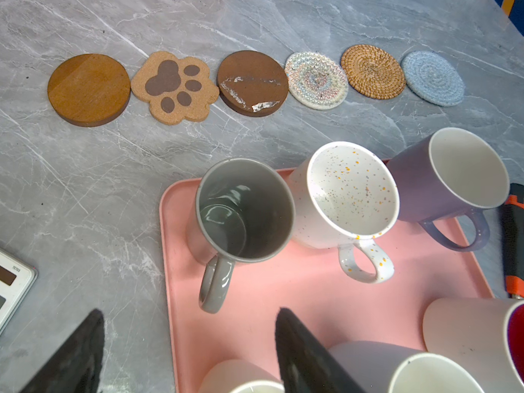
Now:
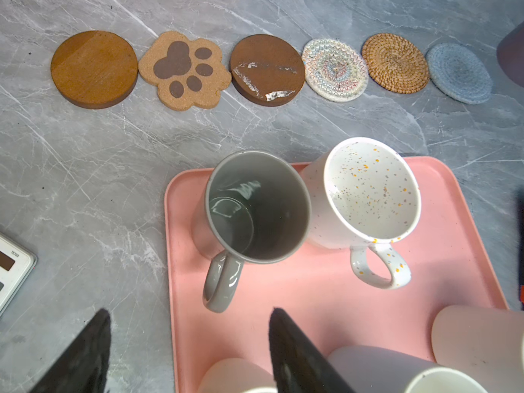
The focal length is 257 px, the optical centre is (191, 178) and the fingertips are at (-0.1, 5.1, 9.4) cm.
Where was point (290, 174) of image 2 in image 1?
[274, 178]
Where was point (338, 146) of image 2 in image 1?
[319, 151]
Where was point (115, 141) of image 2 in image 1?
[111, 156]
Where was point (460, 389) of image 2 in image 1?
[444, 372]
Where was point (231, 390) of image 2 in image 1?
[227, 389]
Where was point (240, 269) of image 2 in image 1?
[231, 270]
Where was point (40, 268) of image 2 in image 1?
[41, 282]
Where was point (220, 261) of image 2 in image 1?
[213, 265]
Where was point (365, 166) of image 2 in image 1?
[346, 168]
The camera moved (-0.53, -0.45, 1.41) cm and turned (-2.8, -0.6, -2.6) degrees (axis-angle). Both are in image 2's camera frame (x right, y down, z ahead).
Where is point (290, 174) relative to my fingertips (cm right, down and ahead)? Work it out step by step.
In image 1: (274, 178)
Lens distortion: small
Without the rotation = (274, 178) rotated by (2.8, 0.6, 2.6) degrees = (277, 169)
Shift in x = 277 − 290 = -13 px
Pixels from centre = 277 − 191 = 86 px
Depth = (focal length × move right − pixels from centre × move ahead) ÷ shift = (257 × (-0.53) − 86 × 1.41) ÷ (-13) = (-136.21 − 121.26) ÷ (-13) = -257.47 ÷ (-13) = 19.8 cm
Right of the camera = (x − centre x) × depth ÷ focal length = (290 − 191) × 19.8 ÷ 257 = 7.6 cm
Down from the camera = (y − centre y) × depth ÷ focal length = (174 − 178) × 19.8 ÷ 257 = -0.3 cm
From the fingertips = (right, down, depth) − fingertips = (7.6, -0.3, 19.8) − (-0.1, 5.1, 9.4) = (7.7, -5.4, 10.4) cm
Would closing now pinch that exact spot? no
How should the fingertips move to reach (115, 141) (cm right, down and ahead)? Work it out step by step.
In image 1: (111, 156)
Lens distortion: small
Without the rotation = (111, 156) rotated by (2.8, 0.6, 2.6) degrees = (115, 140)
Shift in y = 140 − 141 = -1 px, too small to triangulate
Estimated depth ≈ 31.8 cm
Right of the camera ≈ -9.3 cm
Down from the camera ≈ -4.2 cm
From the fingertips = (right, down, depth) − fingertips = (-9.3, -4.2, 31.8) − (-0.1, 5.1, 9.4) = (-9.2, -9.3, 22.4) cm
Would closing now pinch that exact spot? no
